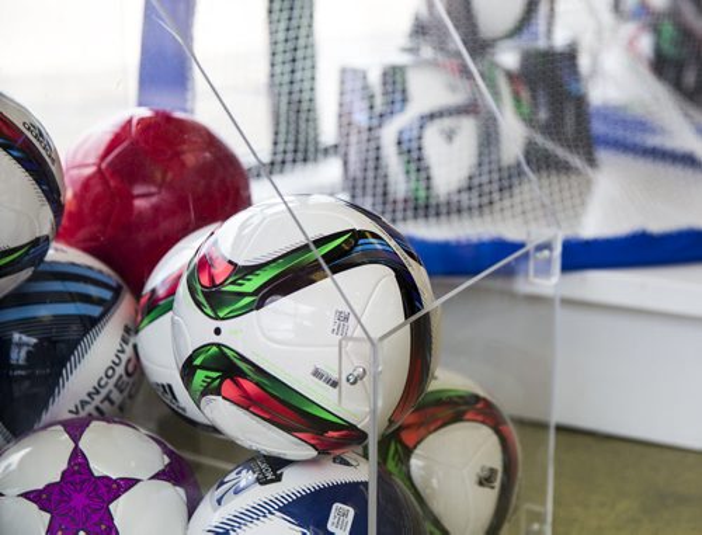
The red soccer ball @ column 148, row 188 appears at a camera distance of 1.72 m.
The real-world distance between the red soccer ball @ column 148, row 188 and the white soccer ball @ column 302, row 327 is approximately 0.36 m.
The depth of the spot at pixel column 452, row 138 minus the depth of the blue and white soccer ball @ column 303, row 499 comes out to 0.81 m.
